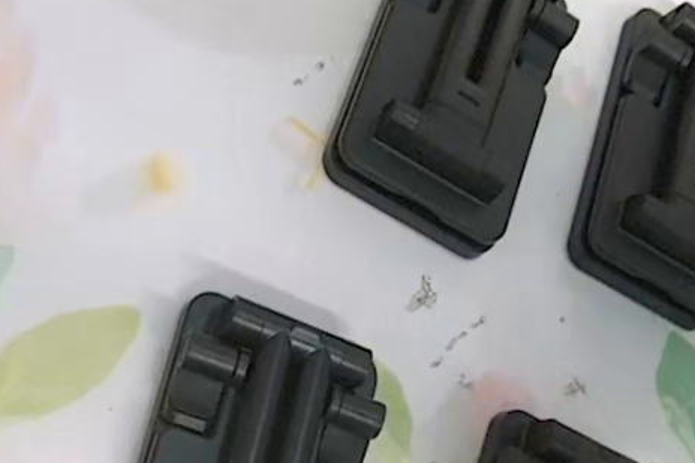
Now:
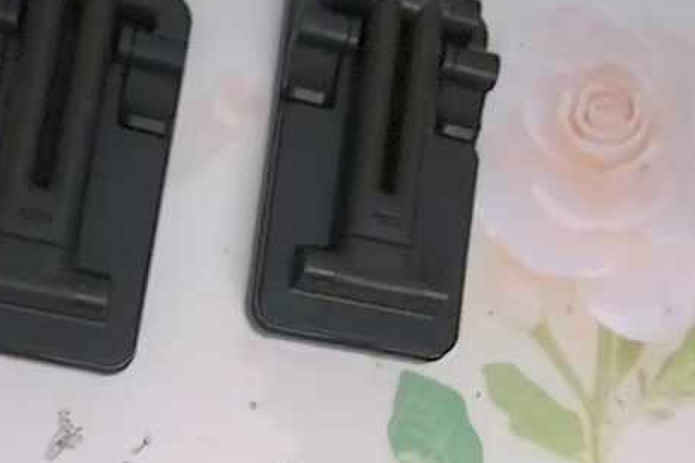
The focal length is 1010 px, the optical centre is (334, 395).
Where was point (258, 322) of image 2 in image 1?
[575, 256]
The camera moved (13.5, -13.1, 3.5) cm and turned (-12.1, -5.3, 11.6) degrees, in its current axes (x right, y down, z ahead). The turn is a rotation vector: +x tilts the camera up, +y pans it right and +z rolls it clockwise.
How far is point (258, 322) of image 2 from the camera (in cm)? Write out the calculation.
Match in image 1: (575, 256)
Lens distortion: small, but non-square pixels can throw off triangulation
Depth: about 32.4 cm
